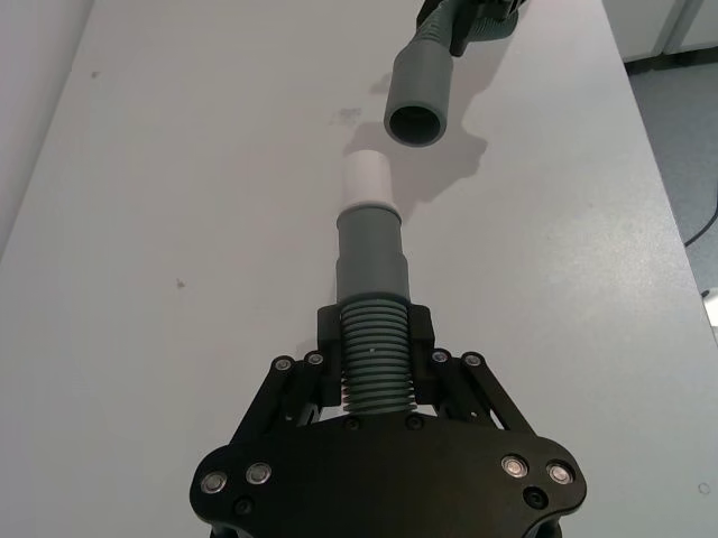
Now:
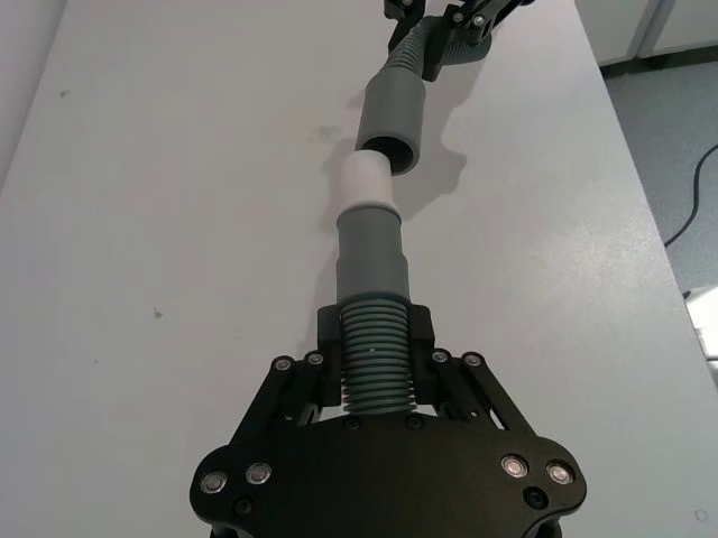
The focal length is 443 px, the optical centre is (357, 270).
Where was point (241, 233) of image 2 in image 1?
[264, 210]
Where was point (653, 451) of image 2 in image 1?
[661, 428]
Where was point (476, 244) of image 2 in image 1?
[493, 226]
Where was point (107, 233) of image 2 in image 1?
[136, 207]
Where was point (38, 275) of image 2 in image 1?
[71, 244]
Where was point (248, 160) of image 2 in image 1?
[272, 141]
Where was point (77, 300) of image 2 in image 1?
[108, 269]
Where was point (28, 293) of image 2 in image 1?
[62, 261]
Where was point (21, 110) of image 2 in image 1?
[56, 90]
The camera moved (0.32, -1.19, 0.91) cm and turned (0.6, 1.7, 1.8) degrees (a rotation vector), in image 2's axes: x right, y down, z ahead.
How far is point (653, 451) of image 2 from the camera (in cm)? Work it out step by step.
In image 1: (661, 428)
Lens distortion: small
With the camera's turn undone = (661, 428) rotated by (-0.6, -1.7, -1.8) degrees = (648, 421)
Disparity in y = 421 − 451 = -30 px
Pixels from centre = 421 − 270 = 151 px
Depth = (focal length × move down − pixels from centre × move ahead) ÷ disparity = (443 × (-1.19) − 151 × 0.91) ÷ (-30) = (-527.17 − 137.41) ÷ (-30) = -664.58 ÷ (-30) = 22.2 cm
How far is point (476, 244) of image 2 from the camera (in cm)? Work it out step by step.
In image 1: (493, 226)
Lens distortion: small
With the camera's turn undone = (493, 226) rotated by (-0.6, -1.7, -1.8) degrees = (477, 227)
Disparity in y = 227 − 244 = -17 px
Pixels from centre = 227 − 270 = -43 px
Depth = (focal length × move down − pixels from centre × move ahead) ÷ disparity = (443 × (-1.19) − (-43) × 0.91) ÷ (-17) = (-527.17 − (-39.13)) ÷ (-17) = -488.04 ÷ (-17) = 28.7 cm
